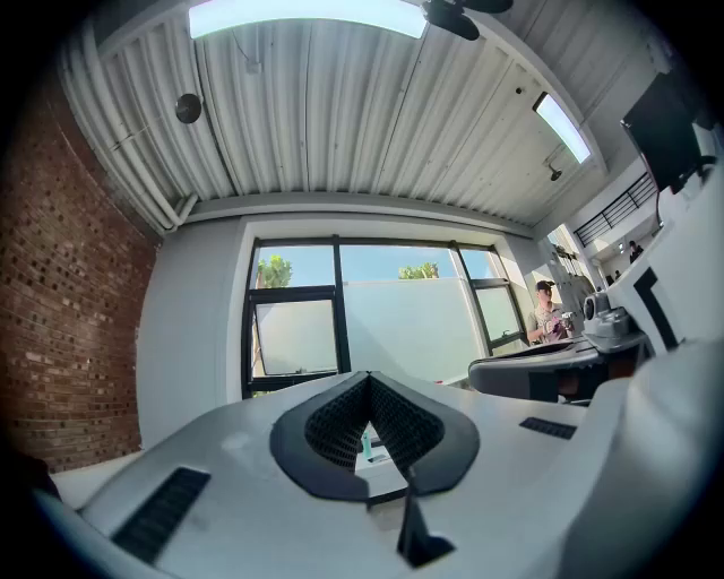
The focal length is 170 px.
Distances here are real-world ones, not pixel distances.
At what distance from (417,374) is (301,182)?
7.695ft

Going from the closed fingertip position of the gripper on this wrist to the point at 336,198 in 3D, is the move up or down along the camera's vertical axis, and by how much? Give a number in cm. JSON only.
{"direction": "up", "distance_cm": 102.6}

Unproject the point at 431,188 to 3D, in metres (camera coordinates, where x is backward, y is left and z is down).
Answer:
(-1.820, -0.796, -1.201)

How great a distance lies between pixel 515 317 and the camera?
6.867 ft

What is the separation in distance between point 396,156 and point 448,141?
552 mm

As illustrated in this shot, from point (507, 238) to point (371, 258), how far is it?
2403 millimetres

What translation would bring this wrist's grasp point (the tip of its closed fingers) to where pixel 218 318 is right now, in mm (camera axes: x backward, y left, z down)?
(-1022, 1197, 195)

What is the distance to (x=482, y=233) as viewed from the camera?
2236mm

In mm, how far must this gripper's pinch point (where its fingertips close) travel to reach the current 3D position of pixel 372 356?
1594

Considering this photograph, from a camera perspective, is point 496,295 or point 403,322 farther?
point 496,295

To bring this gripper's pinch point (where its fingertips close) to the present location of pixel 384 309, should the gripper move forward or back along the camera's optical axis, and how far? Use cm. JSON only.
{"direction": "forward", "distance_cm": 169.1}

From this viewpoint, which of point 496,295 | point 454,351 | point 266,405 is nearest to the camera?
point 266,405

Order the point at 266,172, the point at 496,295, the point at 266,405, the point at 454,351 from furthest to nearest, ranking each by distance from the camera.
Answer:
the point at 496,295 > the point at 454,351 > the point at 266,172 > the point at 266,405

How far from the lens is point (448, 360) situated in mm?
1712

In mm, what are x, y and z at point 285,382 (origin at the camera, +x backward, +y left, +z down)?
(-1296, 691, 826)

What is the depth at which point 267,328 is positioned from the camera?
1637 millimetres

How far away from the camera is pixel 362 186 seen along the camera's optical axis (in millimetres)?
1736

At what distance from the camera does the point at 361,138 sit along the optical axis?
1.226m

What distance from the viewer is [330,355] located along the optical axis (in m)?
1.738

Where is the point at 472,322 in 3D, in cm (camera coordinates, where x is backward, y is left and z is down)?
(-196.2, -136.5, 45.0)

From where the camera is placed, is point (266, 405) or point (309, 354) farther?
point (309, 354)

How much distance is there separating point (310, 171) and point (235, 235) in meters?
1.002

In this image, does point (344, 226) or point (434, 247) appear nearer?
point (344, 226)

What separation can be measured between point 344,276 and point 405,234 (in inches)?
39.07

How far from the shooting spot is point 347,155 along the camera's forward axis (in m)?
1.396

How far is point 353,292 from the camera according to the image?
71.10 inches

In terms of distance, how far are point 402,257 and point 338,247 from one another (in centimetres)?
80.4
